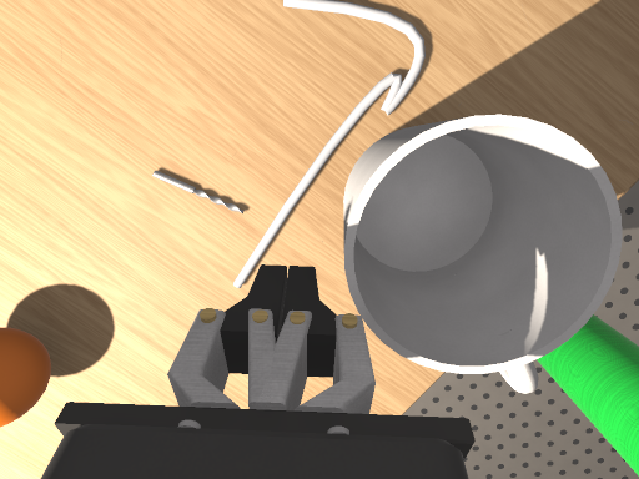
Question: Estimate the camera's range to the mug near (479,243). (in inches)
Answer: About 8.1 inches

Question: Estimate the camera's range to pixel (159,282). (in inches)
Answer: About 9.1 inches

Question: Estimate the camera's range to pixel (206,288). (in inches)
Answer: About 9.1 inches

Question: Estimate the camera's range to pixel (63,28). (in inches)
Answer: About 7.8 inches

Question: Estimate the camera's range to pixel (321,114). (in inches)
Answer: About 7.9 inches

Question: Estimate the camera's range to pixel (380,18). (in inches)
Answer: About 7.3 inches

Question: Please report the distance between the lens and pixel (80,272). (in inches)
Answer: About 9.2 inches

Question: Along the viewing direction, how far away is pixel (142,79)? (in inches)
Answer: About 8.0 inches

